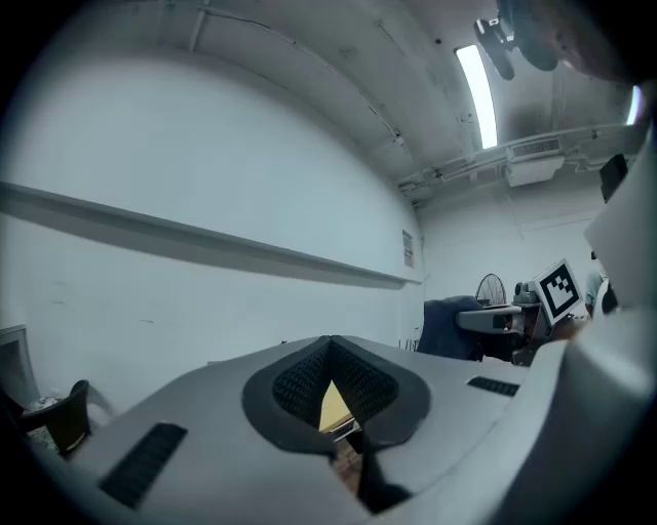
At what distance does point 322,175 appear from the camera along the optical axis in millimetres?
1220

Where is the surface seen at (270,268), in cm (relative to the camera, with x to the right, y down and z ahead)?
(-39.3, 3.2, 101.6)

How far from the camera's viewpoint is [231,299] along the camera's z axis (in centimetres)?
82.7

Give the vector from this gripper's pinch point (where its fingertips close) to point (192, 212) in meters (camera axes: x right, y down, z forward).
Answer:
(-0.668, -0.301, 0.482)

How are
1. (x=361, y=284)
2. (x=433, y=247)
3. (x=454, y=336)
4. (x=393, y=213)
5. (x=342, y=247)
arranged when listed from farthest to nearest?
1. (x=433, y=247)
2. (x=393, y=213)
3. (x=361, y=284)
4. (x=342, y=247)
5. (x=454, y=336)

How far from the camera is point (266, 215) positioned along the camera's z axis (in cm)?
86.1

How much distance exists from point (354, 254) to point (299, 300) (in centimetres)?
62.8

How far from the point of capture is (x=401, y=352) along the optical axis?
0.076m

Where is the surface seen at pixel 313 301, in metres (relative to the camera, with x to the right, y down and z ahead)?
(-0.118, 0.310, 1.219)

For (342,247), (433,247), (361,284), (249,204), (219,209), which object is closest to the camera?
(219,209)

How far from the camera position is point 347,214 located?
1.373m

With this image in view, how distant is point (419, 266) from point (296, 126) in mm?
2735

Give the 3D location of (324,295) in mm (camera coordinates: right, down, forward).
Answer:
(-29, 276, 1299)

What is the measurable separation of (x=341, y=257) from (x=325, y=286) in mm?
284

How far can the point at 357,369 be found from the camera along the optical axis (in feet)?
0.260

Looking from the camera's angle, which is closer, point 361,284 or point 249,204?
point 249,204

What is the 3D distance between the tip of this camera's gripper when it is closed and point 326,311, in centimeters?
123.7

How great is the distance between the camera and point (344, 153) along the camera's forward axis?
149.2 cm

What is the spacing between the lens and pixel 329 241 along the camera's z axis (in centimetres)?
117.8

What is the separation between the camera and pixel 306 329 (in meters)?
1.145

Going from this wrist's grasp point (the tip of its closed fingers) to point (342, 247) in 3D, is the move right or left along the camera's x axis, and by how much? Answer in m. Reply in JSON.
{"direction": "right", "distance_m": 0.108}

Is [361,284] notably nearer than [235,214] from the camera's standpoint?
No

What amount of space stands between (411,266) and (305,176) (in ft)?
6.743

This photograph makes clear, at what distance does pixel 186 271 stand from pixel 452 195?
3934 millimetres

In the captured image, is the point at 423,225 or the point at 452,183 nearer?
the point at 452,183

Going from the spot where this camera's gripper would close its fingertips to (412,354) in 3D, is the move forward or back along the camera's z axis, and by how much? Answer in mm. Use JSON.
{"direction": "back", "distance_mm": 38}

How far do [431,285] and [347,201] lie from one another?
7.454 ft
